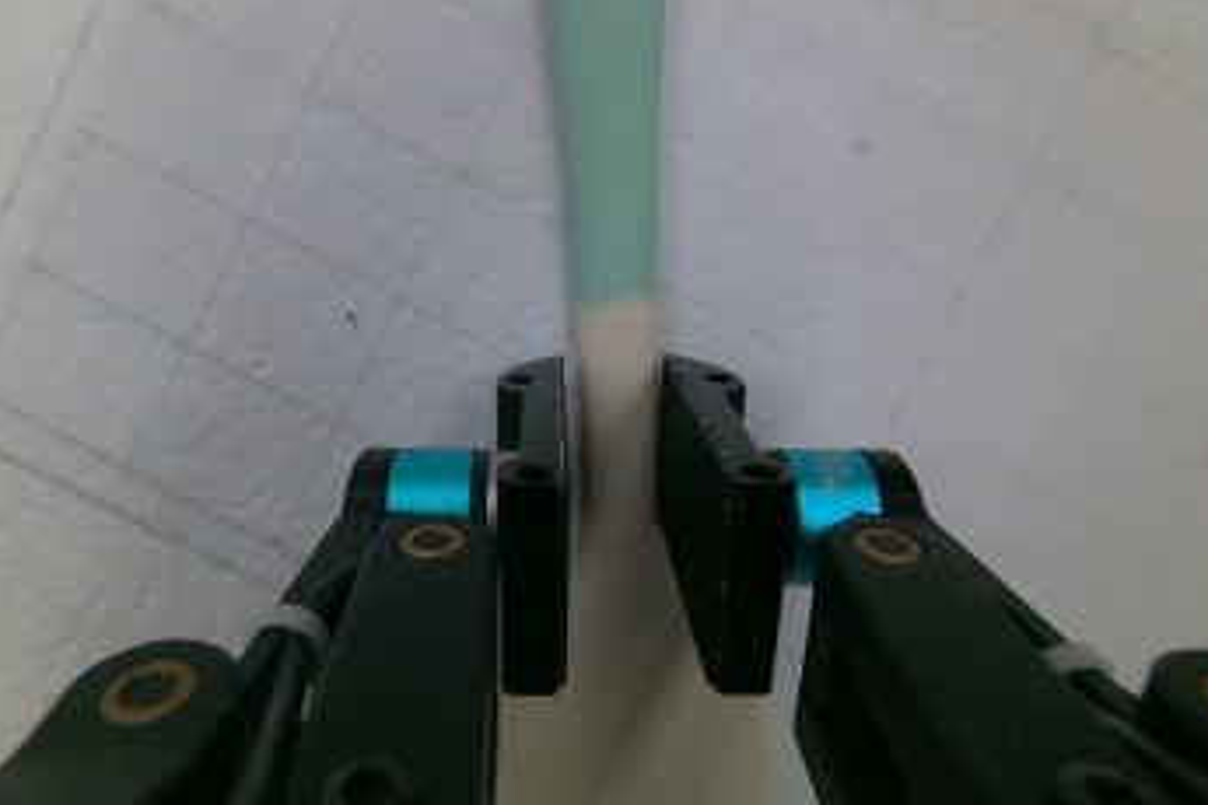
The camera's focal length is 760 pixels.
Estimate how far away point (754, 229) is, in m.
0.108
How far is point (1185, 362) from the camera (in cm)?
11.1
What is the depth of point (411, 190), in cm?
10.6
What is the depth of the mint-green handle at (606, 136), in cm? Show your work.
True span ≈ 1.3 cm
Edges: (561, 136), (656, 136)
Span in the image = 656 - 561 = 95 px
Distance = focal length · true span / span in the image = 760 · 1.3 / 95 = 10.4 cm
